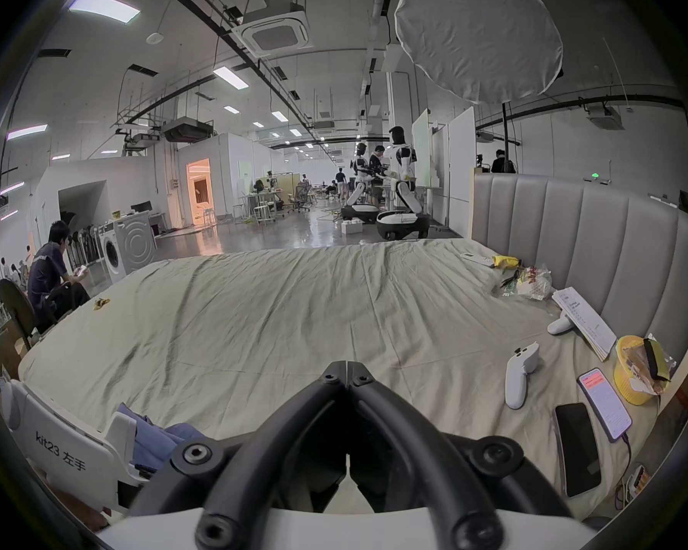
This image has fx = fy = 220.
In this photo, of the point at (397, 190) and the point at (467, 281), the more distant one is the point at (397, 190).
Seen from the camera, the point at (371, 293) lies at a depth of 58.4 centimetres.
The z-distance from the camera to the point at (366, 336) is 42.6 centimetres.
